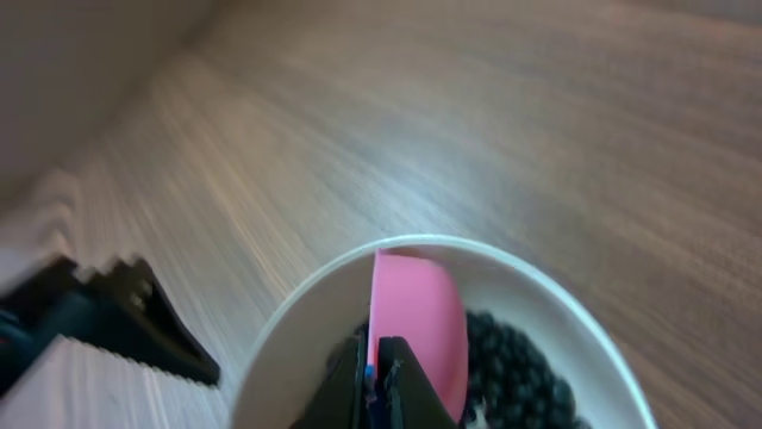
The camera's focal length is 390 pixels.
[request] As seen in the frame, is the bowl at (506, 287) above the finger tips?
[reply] yep
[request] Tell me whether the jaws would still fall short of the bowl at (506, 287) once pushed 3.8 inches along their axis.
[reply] nope
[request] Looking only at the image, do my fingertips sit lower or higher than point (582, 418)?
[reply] higher
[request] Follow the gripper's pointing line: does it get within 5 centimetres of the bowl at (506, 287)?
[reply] nope
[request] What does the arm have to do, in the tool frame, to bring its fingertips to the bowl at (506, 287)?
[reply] 2.3 inches right; 1.2 inches down; 2.8 inches forward
